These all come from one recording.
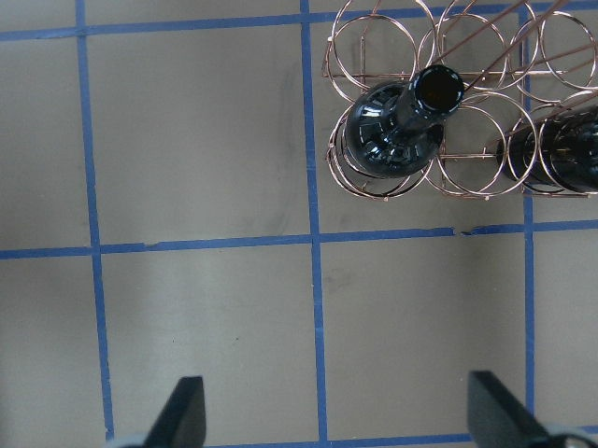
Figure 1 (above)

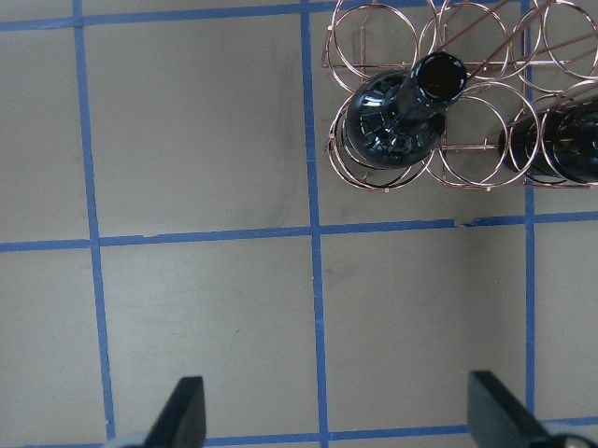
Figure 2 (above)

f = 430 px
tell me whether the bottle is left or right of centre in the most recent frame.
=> right
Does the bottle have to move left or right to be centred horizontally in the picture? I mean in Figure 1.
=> left
